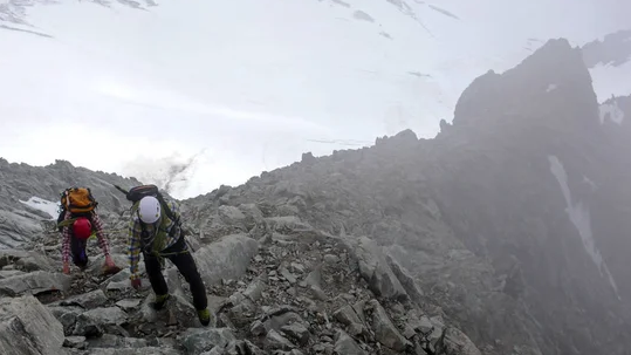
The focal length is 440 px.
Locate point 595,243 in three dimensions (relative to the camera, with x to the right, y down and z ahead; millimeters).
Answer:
(23357, 5498, 37419)

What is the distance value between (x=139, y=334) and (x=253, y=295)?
2.58 metres

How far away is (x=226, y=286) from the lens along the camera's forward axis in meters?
9.33

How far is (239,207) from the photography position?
14.1 m

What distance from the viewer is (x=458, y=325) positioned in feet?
46.1

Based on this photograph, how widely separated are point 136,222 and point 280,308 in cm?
332

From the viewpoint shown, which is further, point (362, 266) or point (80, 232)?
point (362, 266)

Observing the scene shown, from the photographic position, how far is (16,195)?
18168 millimetres

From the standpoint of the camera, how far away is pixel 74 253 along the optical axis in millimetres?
9056

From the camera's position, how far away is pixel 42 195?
19.8m

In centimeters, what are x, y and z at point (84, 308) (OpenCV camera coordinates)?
(-384, 219, 727)

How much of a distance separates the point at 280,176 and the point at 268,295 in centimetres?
1200

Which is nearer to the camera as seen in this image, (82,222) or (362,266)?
(82,222)

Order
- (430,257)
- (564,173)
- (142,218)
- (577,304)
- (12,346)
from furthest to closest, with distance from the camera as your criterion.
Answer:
(564,173)
(577,304)
(430,257)
(142,218)
(12,346)

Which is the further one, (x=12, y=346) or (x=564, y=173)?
(x=564, y=173)

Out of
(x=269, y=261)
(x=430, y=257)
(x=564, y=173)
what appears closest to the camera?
(x=269, y=261)

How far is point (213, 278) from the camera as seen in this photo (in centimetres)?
931

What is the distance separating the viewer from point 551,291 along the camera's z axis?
1126 inches

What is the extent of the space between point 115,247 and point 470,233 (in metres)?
20.5

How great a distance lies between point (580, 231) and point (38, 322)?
39.6 metres

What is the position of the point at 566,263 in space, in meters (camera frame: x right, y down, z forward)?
(17.79, 6.09, 31.77)

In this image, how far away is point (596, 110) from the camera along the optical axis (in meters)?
43.3

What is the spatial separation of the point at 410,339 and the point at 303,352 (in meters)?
3.36
